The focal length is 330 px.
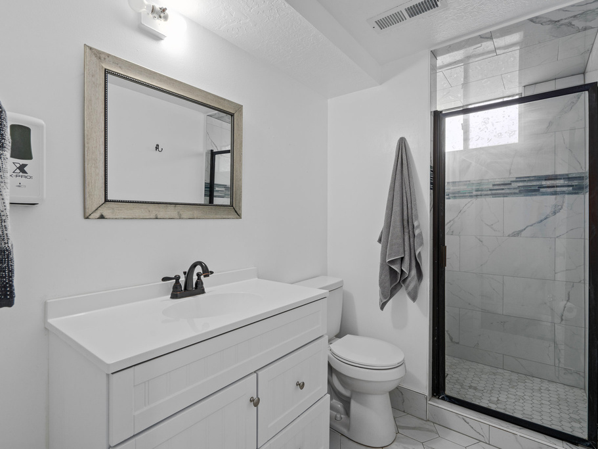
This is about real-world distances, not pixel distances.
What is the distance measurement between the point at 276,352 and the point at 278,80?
157cm

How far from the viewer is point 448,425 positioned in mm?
1934

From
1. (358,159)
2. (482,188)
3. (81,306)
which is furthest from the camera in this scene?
(358,159)

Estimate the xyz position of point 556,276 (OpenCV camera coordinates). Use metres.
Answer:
(1.37, 0.28, 1.76)

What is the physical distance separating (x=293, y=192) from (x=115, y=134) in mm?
1113

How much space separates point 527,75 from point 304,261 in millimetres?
1754

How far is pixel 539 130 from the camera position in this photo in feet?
5.87

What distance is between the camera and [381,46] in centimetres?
200

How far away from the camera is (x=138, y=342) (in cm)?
88

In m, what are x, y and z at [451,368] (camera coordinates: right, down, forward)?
(0.96, 0.90, 2.06)

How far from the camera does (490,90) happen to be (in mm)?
2026

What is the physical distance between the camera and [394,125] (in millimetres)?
2160

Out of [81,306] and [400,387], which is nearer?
[81,306]

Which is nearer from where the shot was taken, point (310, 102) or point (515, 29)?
point (515, 29)

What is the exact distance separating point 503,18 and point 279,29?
3.85 ft

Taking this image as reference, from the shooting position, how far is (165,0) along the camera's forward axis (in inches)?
53.1

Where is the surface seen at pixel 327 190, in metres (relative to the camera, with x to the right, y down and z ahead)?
(0.22, -0.26, 2.46)

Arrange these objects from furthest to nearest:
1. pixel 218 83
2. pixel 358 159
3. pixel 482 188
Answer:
pixel 358 159 → pixel 482 188 → pixel 218 83

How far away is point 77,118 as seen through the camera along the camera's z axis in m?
1.14

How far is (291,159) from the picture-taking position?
2.11m

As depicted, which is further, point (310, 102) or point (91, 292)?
point (310, 102)

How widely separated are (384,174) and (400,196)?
0.73 feet

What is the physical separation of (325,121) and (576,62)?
4.85 ft
